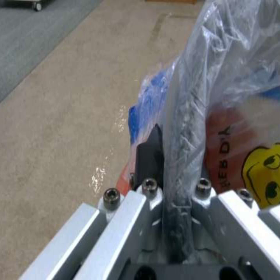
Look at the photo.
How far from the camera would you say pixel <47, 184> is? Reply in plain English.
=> The depth is 22.3in.
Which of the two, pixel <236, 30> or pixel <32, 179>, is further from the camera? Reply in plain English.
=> Pixel <32, 179> is deeper.
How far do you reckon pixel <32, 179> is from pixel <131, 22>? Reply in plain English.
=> About 38.8in apart.
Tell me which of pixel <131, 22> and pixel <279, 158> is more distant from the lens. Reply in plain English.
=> Pixel <131, 22> is farther.
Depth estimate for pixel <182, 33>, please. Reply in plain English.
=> 43.6in or so.
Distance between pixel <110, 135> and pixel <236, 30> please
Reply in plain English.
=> Somewhere around 22.8in.
